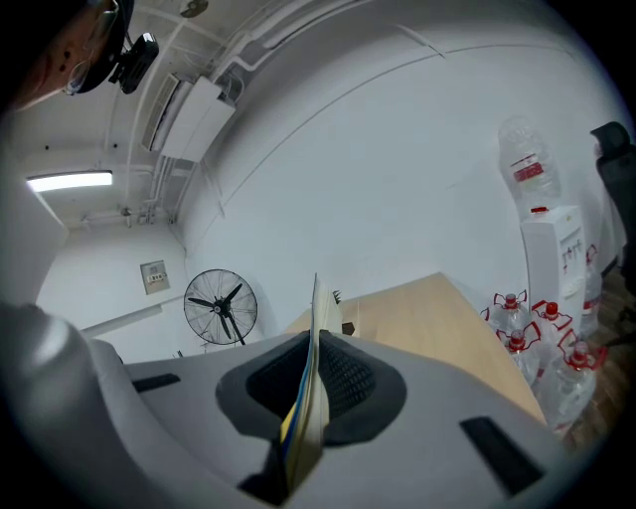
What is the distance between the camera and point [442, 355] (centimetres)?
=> 26.3 centimetres
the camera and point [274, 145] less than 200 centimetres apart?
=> yes
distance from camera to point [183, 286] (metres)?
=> 2.130 metres
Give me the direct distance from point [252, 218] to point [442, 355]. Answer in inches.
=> 59.8 inches
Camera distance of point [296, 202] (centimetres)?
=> 107.1 centimetres
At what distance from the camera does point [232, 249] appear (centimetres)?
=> 154.6 centimetres
